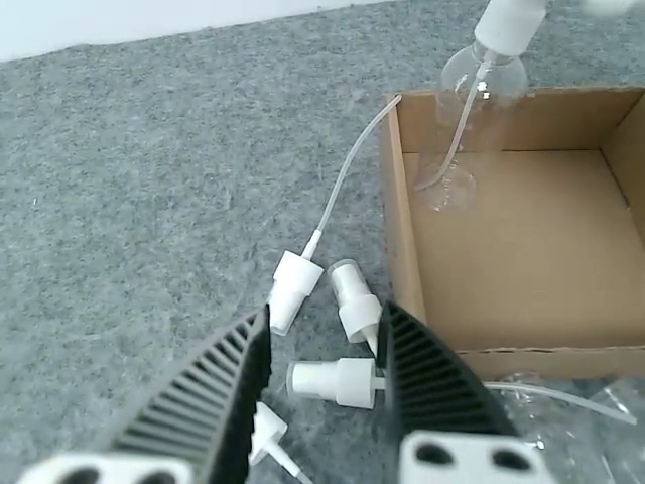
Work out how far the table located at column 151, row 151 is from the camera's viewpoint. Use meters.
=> 0.364
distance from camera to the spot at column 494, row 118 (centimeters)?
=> 26.7
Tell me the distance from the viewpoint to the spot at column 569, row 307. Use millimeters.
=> 290
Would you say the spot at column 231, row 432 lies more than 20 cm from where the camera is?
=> No.
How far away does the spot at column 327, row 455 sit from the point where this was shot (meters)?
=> 0.241
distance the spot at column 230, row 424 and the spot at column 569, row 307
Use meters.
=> 0.268
